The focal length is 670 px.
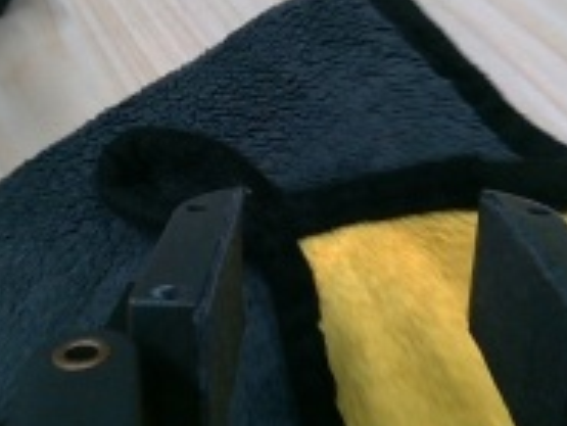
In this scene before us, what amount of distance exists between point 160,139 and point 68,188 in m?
0.03

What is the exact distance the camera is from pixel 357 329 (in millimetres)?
126

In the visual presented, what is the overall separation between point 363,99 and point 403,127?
14 mm

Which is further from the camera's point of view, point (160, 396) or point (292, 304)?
point (292, 304)

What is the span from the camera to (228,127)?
17.3 cm

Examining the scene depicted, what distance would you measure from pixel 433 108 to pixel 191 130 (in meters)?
0.06

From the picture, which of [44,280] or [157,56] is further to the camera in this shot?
[157,56]

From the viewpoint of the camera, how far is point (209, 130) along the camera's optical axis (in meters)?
0.17

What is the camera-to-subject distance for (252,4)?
0.20 m

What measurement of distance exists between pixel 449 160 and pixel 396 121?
1.8 cm

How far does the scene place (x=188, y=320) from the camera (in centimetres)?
6.9

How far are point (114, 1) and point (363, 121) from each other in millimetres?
91

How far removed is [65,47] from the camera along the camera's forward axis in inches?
7.74

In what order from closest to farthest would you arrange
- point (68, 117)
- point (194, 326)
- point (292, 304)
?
point (194, 326)
point (292, 304)
point (68, 117)

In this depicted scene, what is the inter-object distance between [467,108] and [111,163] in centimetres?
9.1

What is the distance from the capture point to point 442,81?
17.4cm

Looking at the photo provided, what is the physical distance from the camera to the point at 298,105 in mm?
175

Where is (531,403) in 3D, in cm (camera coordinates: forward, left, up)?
(7.9, -2.9, -2.2)

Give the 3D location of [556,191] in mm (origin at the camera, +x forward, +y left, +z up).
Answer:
(157, -65, 5)

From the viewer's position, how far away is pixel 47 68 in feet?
0.63

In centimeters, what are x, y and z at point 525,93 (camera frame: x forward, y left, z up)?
(18.0, -6.6, 3.3)

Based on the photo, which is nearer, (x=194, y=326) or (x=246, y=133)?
(x=194, y=326)

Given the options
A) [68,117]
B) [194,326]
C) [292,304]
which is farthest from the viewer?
[68,117]
